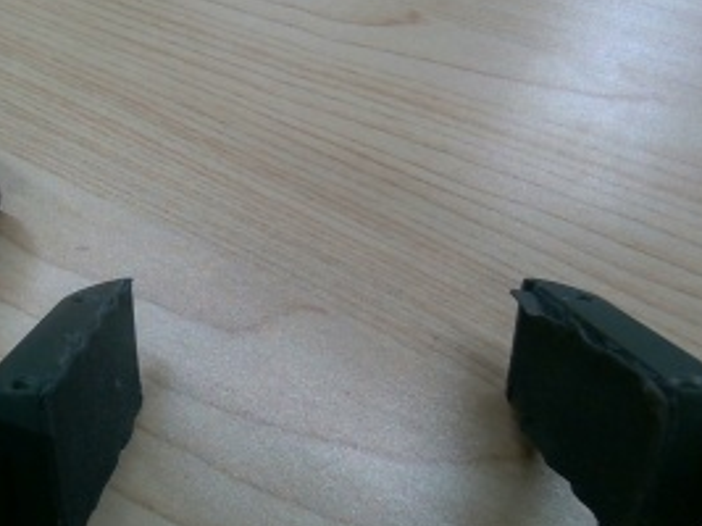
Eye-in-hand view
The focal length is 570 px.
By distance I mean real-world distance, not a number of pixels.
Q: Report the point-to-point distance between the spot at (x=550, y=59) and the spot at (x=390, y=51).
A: 4.2 centimetres
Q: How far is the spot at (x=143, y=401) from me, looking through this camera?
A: 10.0 centimetres
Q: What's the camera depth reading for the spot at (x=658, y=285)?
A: 12.6 centimetres
